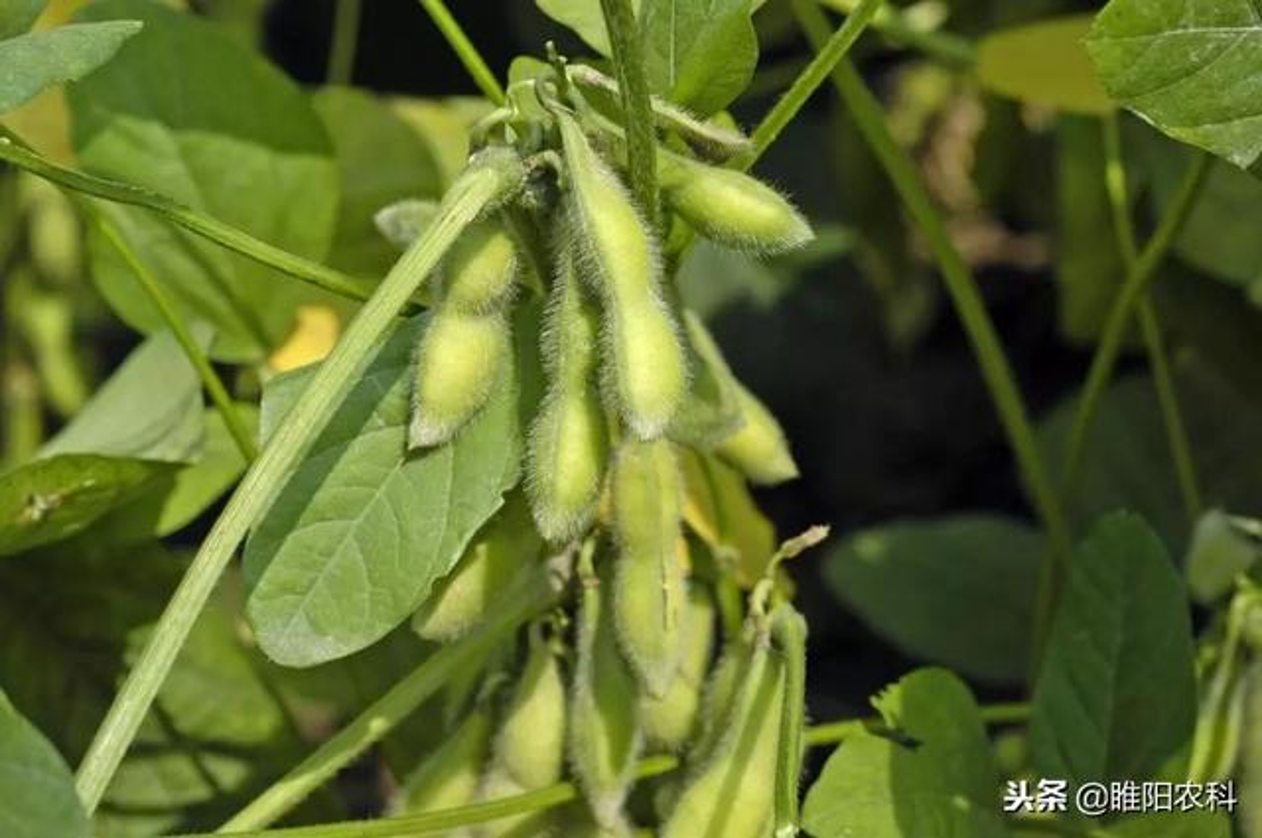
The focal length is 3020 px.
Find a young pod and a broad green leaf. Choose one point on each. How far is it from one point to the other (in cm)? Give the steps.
Young pod: pixel (626, 288), depth ≈ 44.5 cm
Broad green leaf: pixel (371, 511), depth ≈ 47.5 cm
Difference across the image ≈ 5.2 cm
Depth difference = 47.5 - 44.5 = 3.0 cm
Total distance = sqrt(difference across the image^2 + depth difference^2) = sqrt(5.2^2 + 3.0^2) = 6.0 cm
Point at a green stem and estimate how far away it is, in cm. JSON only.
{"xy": [279, 468], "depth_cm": 43.3}
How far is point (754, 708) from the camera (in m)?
0.503
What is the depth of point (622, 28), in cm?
43.4
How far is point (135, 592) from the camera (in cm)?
58.8
